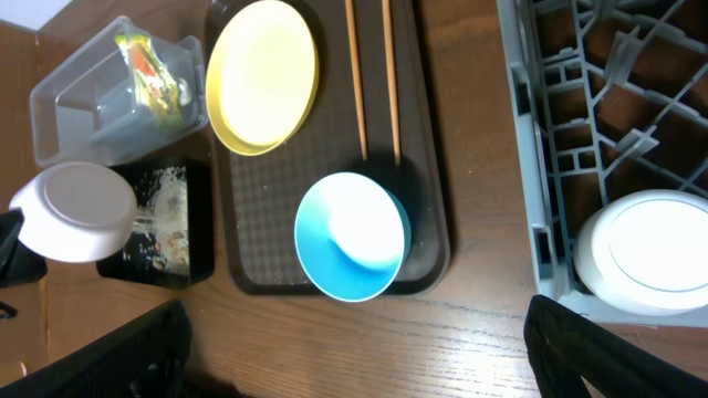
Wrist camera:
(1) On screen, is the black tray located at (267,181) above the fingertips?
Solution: yes
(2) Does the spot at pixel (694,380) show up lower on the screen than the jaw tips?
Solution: yes
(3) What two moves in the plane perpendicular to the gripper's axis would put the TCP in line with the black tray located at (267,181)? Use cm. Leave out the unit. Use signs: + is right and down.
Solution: (-10.6, 9.7)
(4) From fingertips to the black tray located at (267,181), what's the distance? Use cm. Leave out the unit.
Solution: 37.2
